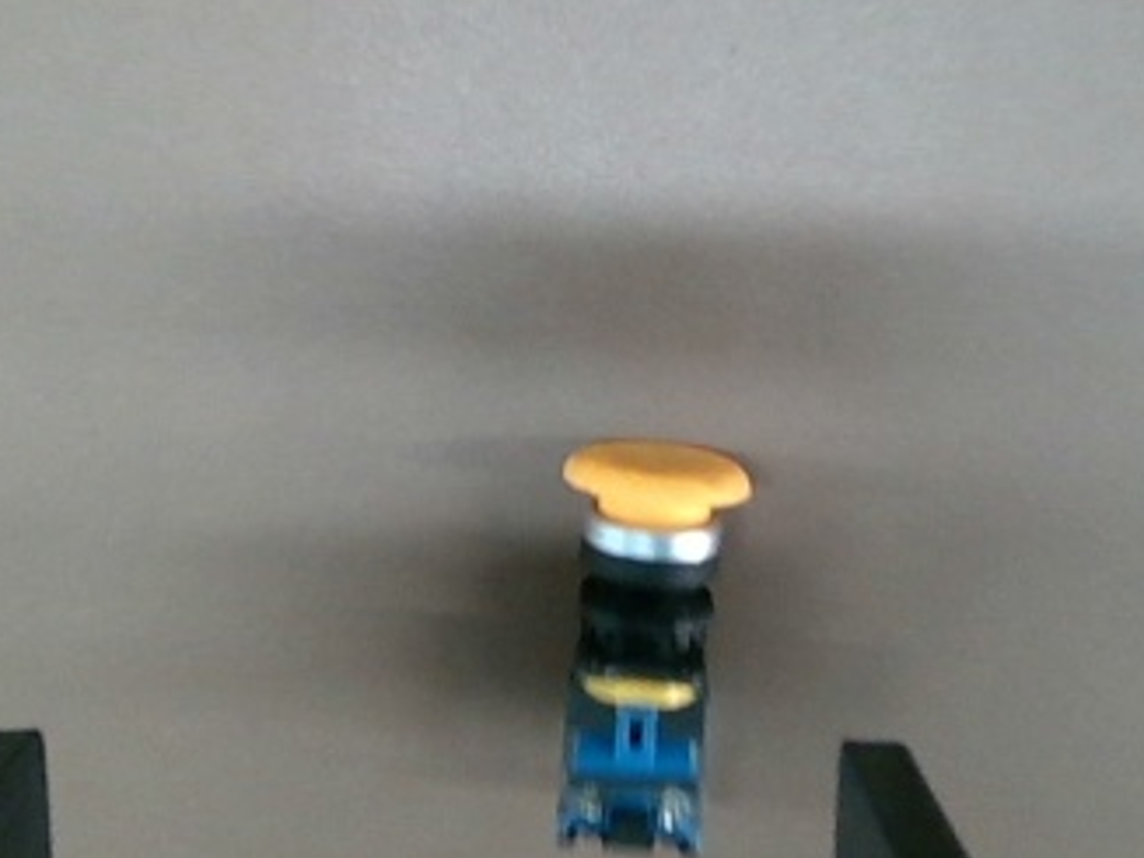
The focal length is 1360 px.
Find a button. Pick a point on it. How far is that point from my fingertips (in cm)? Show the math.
Where the fingertips would meet: at (454, 775), depth ~ 16.4 cm
Button: at (648, 660), depth ~ 27.1 cm
Forward = object depth - fingertip depth = 27.1 - 16.4 = 10.7 cm
Right of the fingertips ~ 3.2 cm
Down from the fingertips ~ 1.6 cm
Distance = sqrt(forward**2 + right**2 + down**2) = sqrt(10.7**2 + 3.2**2 + 1.6**2) = 11.3 cm
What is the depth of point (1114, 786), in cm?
30.2
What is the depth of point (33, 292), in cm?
31.1
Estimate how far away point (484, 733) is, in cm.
31.2
